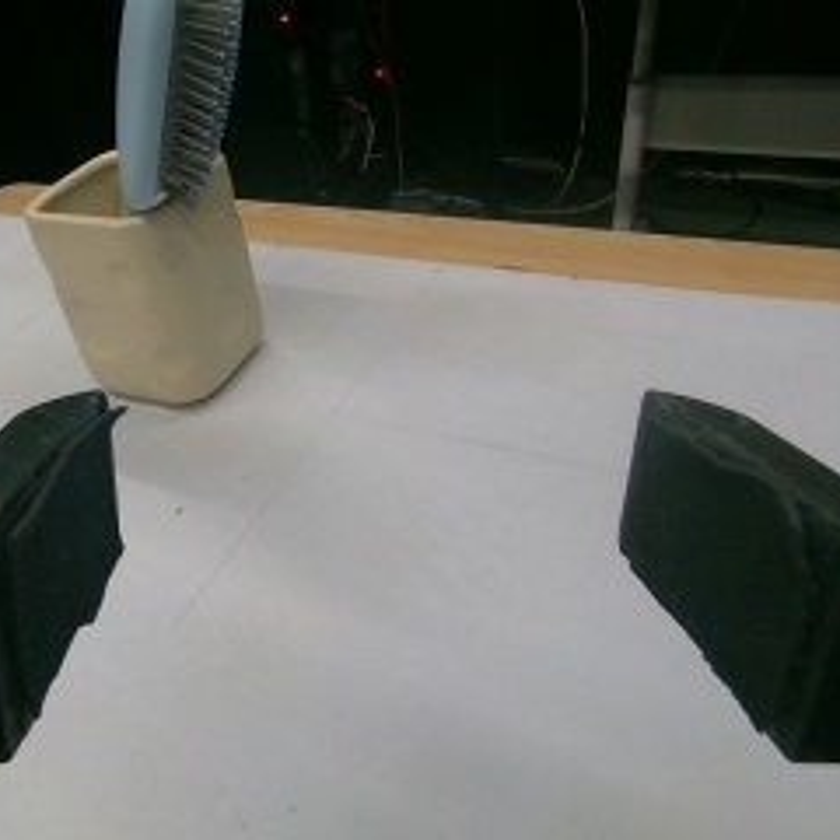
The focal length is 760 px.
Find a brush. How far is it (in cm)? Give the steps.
Pixel: (183, 96)
Edge pixels: (117, 106), (225, 106)
Size in the image = 225 - 117 = 108 px
Physical size: about 4.2 cm
Depth = focal length * physical size / size in the image = 760 * 4.2 / 108 = 29.6 cm
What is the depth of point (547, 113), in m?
1.674
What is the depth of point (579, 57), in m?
1.560
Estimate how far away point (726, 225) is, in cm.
175.3
